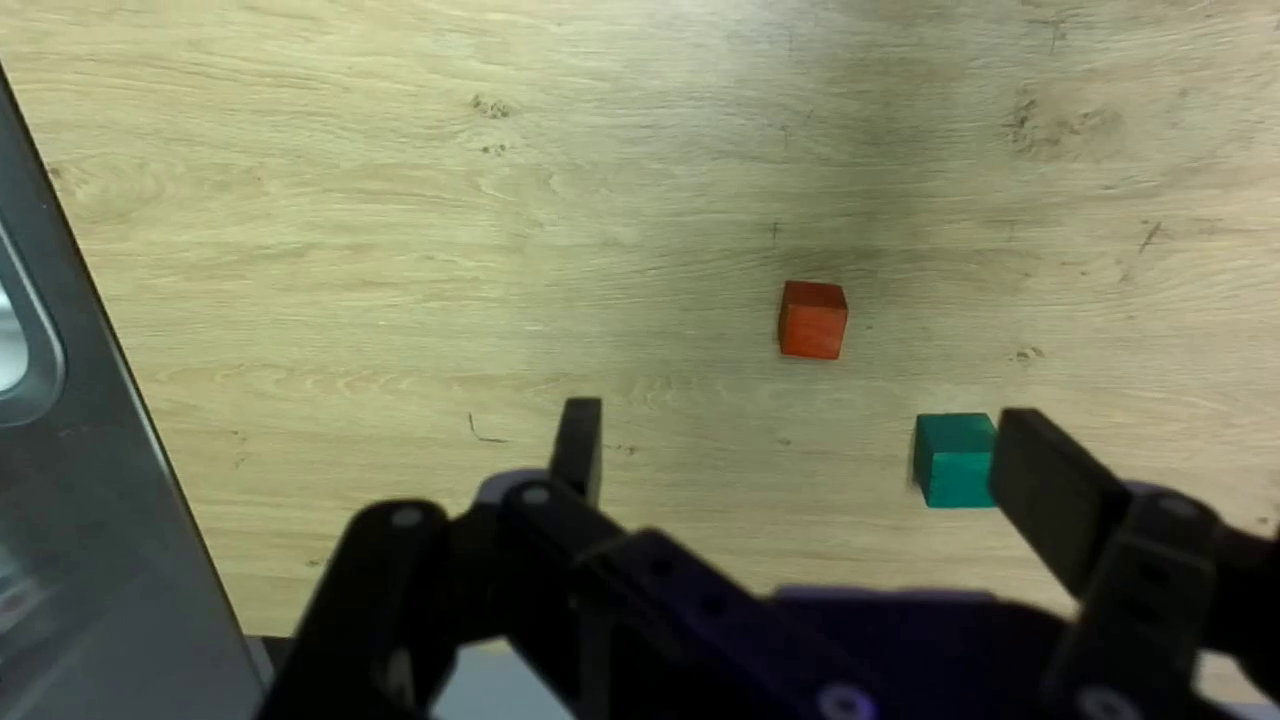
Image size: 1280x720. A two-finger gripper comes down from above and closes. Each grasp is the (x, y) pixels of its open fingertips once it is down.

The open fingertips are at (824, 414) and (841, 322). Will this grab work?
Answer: No

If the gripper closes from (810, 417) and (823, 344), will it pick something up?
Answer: No

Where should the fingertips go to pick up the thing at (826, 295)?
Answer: [[765, 313], [854, 318]]

